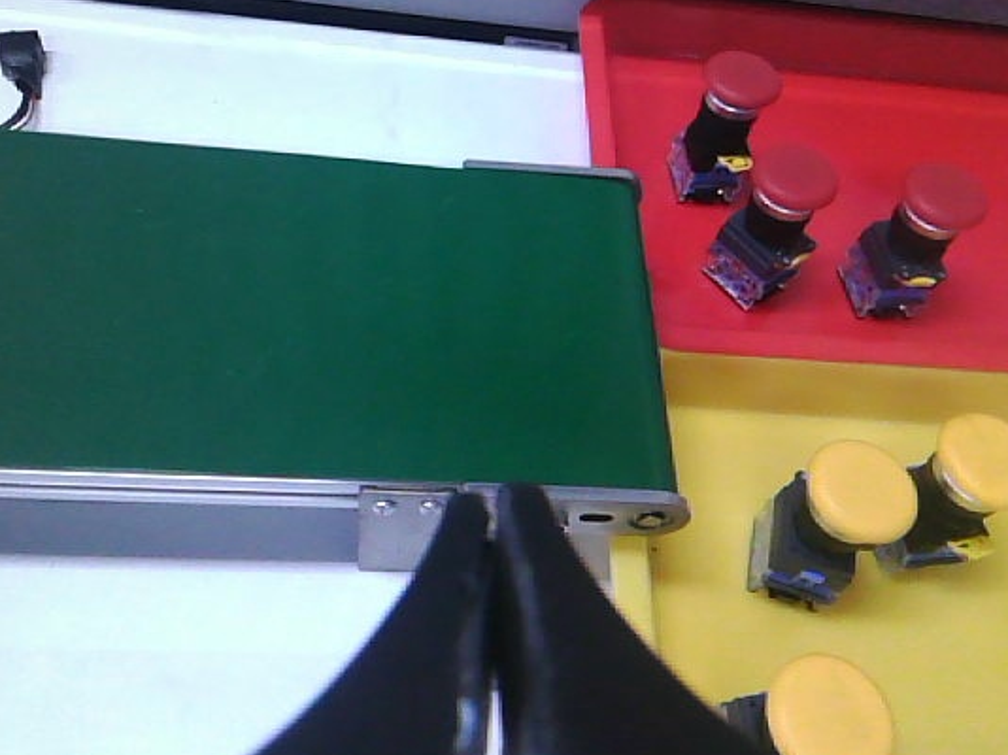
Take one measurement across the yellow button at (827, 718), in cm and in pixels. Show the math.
Actual size ≈ 3.7 cm
Edges: (767, 718), (891, 718)
Size in the image = 891 − 767 = 124 px
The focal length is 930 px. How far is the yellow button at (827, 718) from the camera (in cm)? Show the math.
Depth = focal length × actual size / size in the image = 930 × 3.7 / 124 = 27.8 cm
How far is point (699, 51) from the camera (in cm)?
55.7
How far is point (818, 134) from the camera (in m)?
0.540
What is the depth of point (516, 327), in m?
0.351
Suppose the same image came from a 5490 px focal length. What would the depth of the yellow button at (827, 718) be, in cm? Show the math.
Depth = focal length × actual size / size in the image = 5490 × 3.7 / 124 = 163.8 cm
